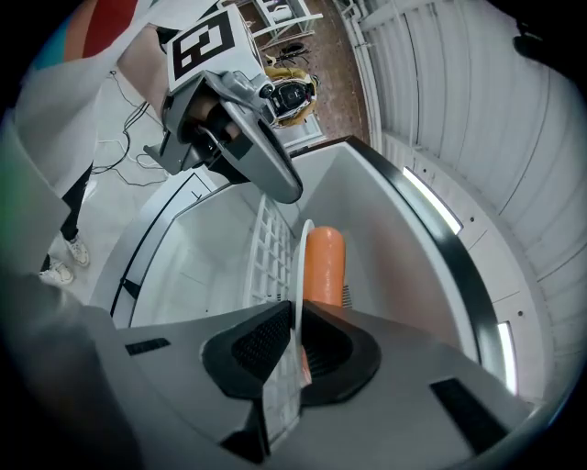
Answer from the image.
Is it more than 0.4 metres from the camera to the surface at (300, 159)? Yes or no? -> no
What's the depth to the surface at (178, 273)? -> 0.266 metres
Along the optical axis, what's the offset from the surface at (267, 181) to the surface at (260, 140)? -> -0.022 metres
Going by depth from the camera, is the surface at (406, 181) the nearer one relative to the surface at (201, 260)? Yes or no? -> yes
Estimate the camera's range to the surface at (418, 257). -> 0.083 metres
